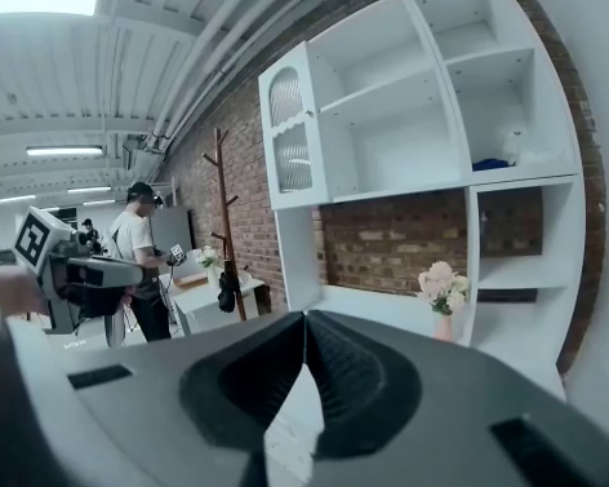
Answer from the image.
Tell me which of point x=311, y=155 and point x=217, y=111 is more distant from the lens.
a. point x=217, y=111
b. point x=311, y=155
a
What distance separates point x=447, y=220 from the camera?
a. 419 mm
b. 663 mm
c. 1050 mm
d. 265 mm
b
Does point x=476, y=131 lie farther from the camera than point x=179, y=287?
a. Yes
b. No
b
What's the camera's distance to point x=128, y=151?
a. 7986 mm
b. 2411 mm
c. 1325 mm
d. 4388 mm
b
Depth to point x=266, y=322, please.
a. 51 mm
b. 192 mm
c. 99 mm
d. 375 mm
c
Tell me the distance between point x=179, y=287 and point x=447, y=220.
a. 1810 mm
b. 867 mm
a
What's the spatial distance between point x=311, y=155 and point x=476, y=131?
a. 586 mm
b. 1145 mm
a
